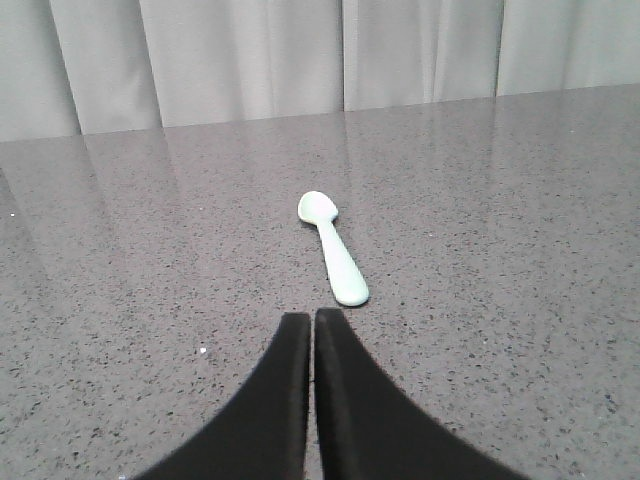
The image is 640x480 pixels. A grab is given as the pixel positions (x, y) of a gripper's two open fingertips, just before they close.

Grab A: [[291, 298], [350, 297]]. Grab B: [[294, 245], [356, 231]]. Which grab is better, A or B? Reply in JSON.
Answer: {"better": "B", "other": "finger_hits_object"}

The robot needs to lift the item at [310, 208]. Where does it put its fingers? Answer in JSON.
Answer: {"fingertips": [[306, 249], [352, 240]]}

